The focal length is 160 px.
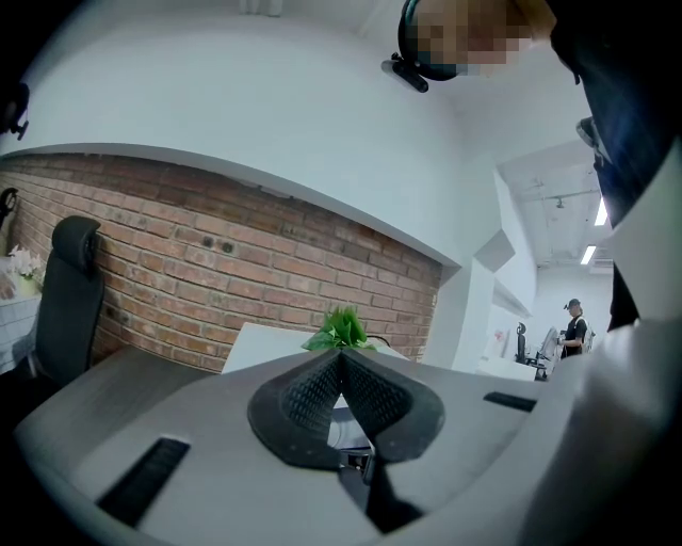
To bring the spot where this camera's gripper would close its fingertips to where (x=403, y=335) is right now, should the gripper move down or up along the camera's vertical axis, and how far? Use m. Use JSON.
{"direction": "down", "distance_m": 0.272}

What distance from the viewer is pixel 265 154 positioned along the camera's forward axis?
1.228ft

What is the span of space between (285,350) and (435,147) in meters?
1.169

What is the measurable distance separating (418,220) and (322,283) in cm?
46.4

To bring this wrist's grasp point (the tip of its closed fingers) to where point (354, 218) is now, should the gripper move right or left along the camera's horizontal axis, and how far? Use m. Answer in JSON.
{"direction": "right", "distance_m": 0.040}

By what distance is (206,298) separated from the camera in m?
0.424

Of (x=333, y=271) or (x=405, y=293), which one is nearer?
(x=333, y=271)

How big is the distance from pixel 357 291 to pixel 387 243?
260 mm

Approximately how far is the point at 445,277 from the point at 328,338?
83.8 cm

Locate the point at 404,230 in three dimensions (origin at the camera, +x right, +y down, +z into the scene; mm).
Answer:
(240, -153, 575)

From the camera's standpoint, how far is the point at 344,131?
1.562ft

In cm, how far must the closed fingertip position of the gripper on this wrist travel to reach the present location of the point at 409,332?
79.4

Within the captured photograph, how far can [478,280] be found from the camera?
74.8 centimetres

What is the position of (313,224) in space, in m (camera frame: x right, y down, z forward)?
(-0.099, -0.171, 0.571)

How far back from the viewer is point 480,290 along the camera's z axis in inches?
29.64

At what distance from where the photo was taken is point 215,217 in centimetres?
43.4

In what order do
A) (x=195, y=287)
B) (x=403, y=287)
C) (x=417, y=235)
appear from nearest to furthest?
(x=195, y=287) < (x=417, y=235) < (x=403, y=287)

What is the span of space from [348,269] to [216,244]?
0.477 metres

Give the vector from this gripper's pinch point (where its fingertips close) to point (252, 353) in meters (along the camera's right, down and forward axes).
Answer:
(-0.169, 0.096, 0.142)

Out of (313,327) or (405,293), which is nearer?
(313,327)

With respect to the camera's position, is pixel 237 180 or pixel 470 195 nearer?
pixel 237 180

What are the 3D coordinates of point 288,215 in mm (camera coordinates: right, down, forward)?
(-185, -194, 532)

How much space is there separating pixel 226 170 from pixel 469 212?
3.780ft

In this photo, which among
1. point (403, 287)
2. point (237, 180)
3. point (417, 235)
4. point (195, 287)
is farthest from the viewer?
point (403, 287)

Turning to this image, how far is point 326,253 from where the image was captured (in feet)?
1.939

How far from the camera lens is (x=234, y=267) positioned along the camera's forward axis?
46.5 cm

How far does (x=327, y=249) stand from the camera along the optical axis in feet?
1.947
